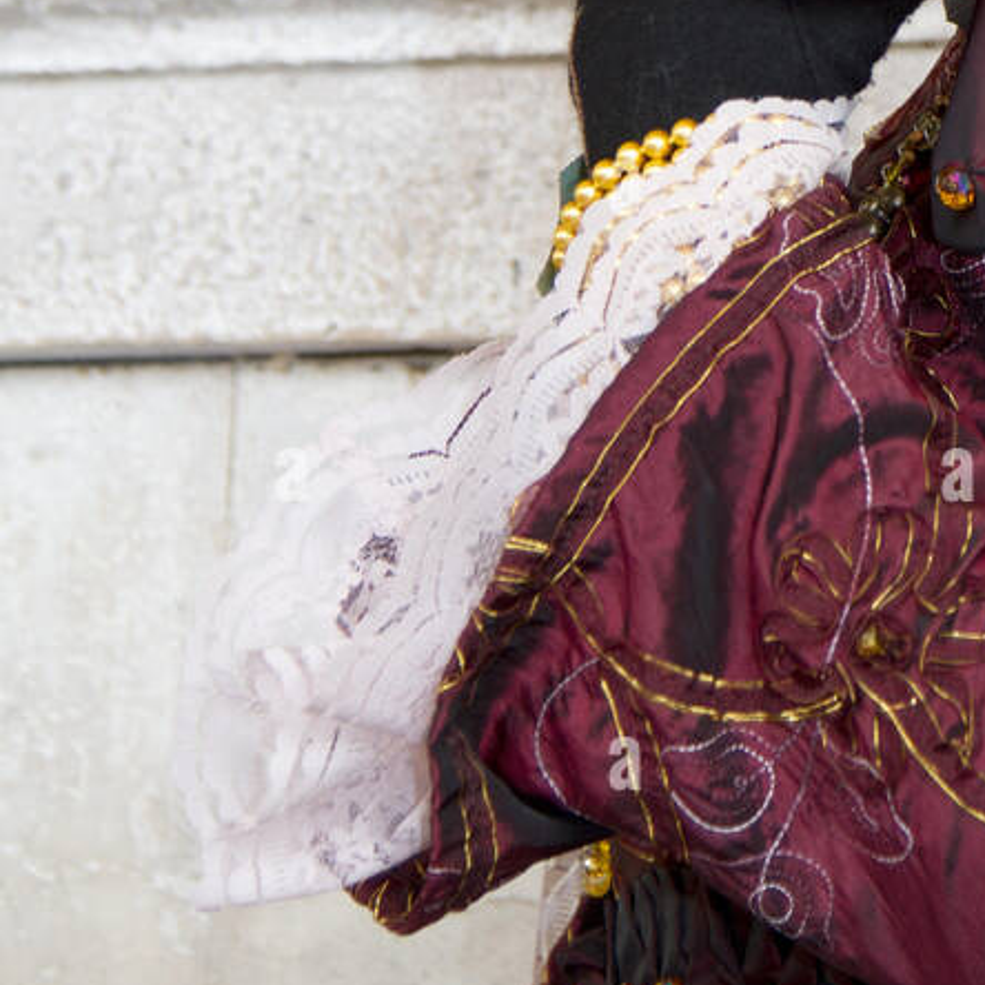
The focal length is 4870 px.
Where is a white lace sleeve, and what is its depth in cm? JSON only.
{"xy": [435, 526], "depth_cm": 165.7}
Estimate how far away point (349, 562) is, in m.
1.67
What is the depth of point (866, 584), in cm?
159.0
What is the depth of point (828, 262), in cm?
162.5
